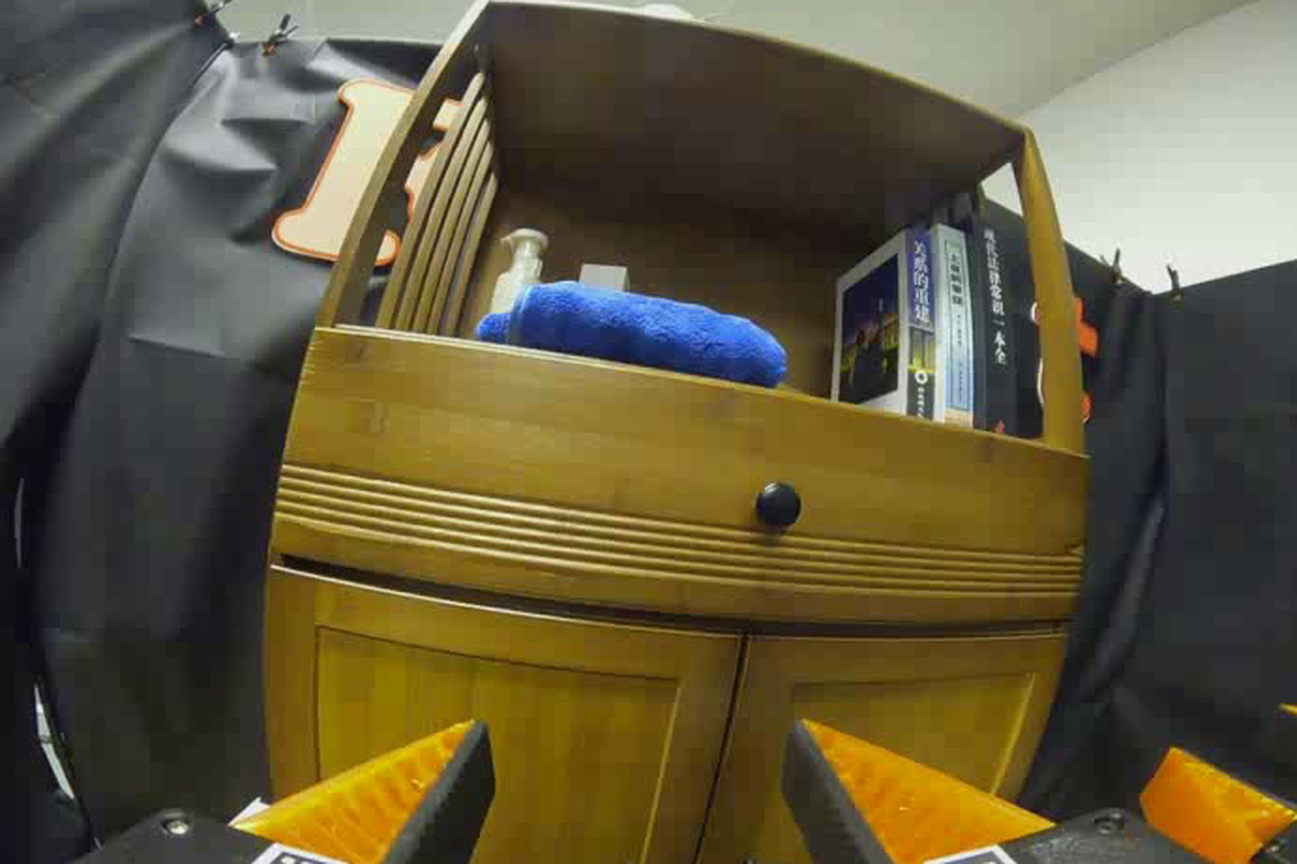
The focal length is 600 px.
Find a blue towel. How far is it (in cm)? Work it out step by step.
Position in the image: (638, 332)
Endpoints: (514, 308), (786, 354)
Span in the image = √((786 - 514)² + (354 - 308)²) = 276 px
True span ≈ 17.1 cm
Distance from the camera = focal length · true span / span in the image = 600 · 17.1 / 276 = 37.2 cm
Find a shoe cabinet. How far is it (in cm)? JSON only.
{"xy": [673, 521], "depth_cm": 30.6}
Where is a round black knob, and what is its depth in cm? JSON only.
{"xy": [780, 505], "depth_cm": 30.7}
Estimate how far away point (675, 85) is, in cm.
50.4
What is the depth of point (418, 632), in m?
0.281
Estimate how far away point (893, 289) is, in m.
0.540
